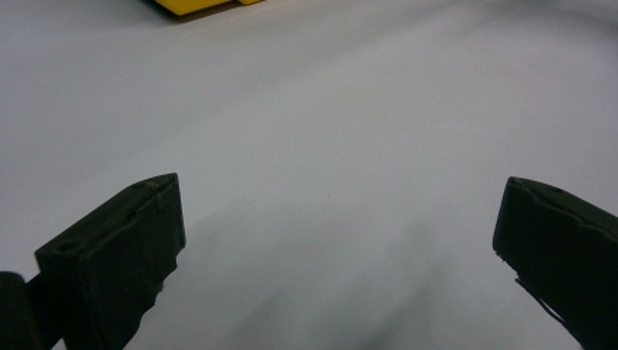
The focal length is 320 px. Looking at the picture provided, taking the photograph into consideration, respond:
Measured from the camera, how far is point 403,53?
26.1cm

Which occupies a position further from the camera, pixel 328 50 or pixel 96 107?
pixel 328 50

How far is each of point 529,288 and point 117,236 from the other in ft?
0.31

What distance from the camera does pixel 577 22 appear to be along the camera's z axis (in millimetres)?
326

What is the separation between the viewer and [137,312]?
0.07 m

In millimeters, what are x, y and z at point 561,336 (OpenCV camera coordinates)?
(101, 64, 126)

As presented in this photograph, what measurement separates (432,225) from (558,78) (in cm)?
20.1

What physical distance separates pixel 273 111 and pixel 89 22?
18.6 centimetres

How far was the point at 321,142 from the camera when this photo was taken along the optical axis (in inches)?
7.35

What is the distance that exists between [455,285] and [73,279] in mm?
136

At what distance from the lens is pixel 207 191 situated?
159 mm

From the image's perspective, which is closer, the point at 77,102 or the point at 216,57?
the point at 77,102

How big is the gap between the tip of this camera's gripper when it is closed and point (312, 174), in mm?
58

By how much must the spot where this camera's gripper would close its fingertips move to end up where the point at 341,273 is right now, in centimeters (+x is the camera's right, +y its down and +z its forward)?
(0.4, 3.5, 2.3)

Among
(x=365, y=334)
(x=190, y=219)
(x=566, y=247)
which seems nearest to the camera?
(x=566, y=247)

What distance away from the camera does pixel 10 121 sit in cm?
18.0

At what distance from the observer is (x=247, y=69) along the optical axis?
0.23 m

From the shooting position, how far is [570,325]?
0.07 metres

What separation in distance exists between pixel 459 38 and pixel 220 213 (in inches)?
10.46

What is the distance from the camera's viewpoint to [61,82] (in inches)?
8.11

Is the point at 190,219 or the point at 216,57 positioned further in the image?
the point at 216,57

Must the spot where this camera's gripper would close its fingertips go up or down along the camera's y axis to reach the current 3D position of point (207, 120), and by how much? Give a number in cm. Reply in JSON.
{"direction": "up", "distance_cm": 4.1}

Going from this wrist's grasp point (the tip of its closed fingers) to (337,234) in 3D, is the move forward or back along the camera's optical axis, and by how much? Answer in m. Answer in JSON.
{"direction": "forward", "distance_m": 0.035}

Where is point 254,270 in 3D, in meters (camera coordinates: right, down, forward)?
(-0.023, 0.040, 0.134)

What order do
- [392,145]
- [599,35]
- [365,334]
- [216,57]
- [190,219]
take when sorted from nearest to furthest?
[365,334]
[190,219]
[392,145]
[216,57]
[599,35]

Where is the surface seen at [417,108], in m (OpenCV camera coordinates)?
(0.074, -0.045, 0.214)

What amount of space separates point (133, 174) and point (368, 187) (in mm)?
122
